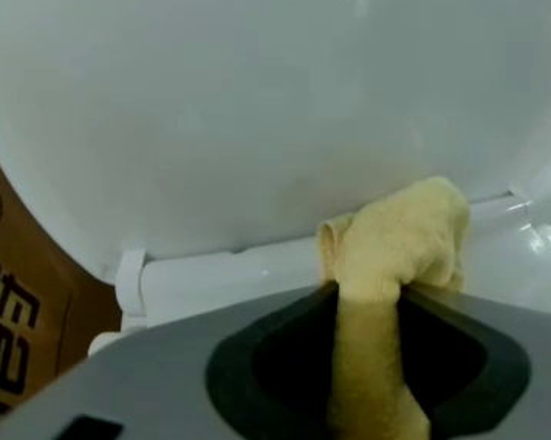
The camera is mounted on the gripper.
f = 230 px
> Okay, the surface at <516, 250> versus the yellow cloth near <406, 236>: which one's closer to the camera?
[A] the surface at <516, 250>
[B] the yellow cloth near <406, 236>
[B]
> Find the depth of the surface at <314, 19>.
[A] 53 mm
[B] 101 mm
[A]
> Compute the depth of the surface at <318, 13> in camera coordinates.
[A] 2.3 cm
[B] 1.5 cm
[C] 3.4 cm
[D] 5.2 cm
[D]
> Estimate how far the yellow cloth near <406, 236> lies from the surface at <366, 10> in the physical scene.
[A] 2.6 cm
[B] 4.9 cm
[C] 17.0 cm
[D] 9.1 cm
[D]
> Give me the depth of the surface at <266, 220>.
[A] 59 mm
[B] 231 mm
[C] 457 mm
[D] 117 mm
[D]
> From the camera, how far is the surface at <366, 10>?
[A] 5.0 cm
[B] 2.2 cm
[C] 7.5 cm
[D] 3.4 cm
[A]
